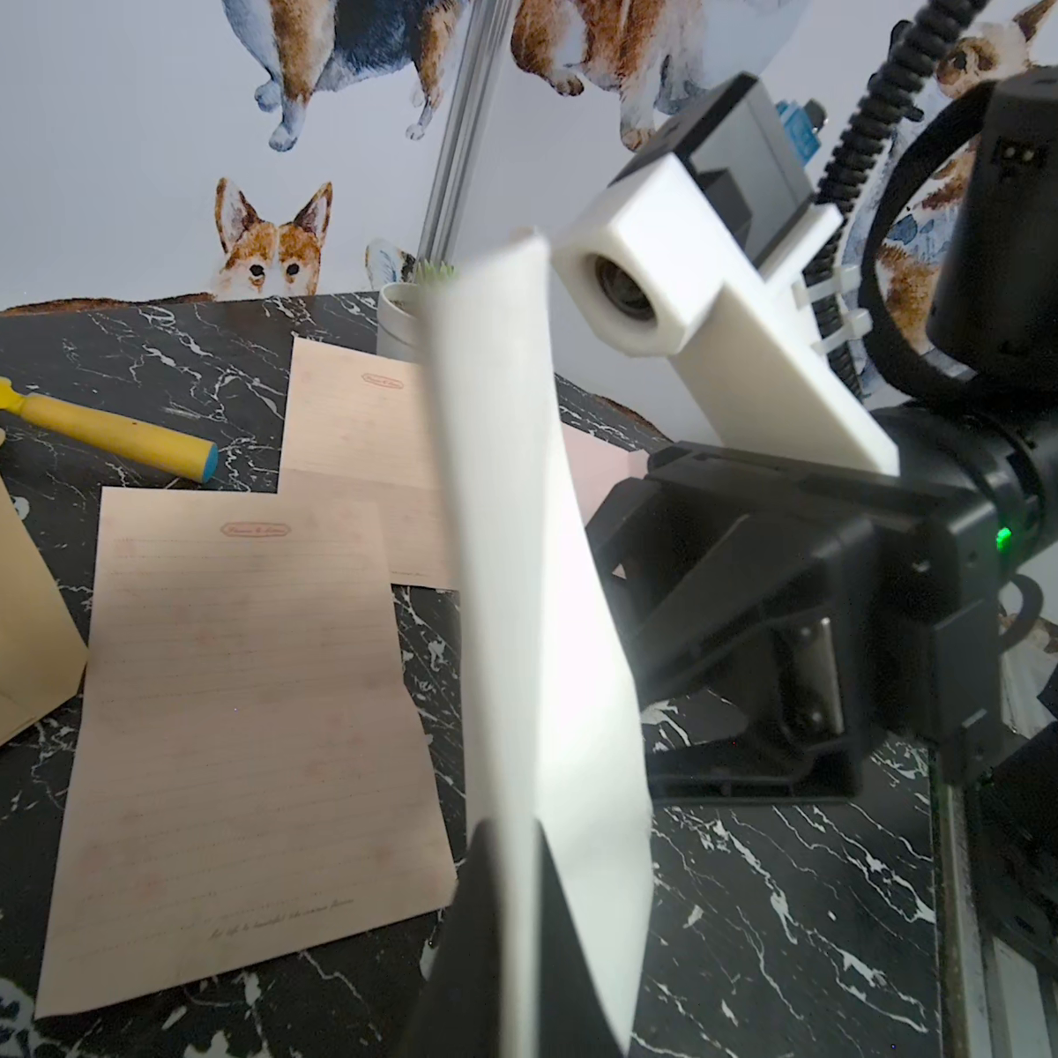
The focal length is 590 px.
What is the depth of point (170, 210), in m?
0.534
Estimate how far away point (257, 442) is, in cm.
42.7
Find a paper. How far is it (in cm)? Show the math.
Location: (251, 835)
Endpoints: (243, 965), (282, 496)
Apparent span = sqrt((282 - 243)^2 + (965 - 496)^2) = 471 px
Real span ≈ 20.1 cm
Depth = focal length * real span / apparent span = 590 * 20.1 / 471 = 25.2 cm
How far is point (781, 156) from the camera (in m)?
0.112
